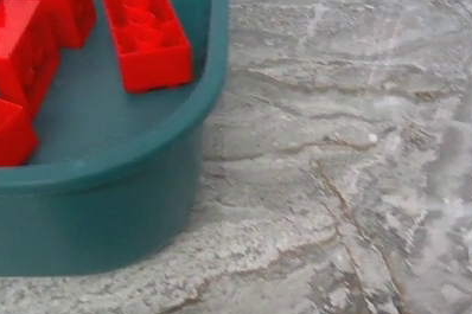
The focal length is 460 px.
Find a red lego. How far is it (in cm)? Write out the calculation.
Location: (154, 53)
Endpoints: (114, 42), (181, 26)
Apparent span = sqrt((181 - 114)^2 + (42 - 26)^2) = 69 px
True span ≈ 3.2 cm
Depth = focal length * true span / apparent span = 460 * 3.2 / 69 = 21.3 cm
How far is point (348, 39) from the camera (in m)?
0.258
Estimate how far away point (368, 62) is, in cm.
24.5
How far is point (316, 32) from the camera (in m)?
0.262
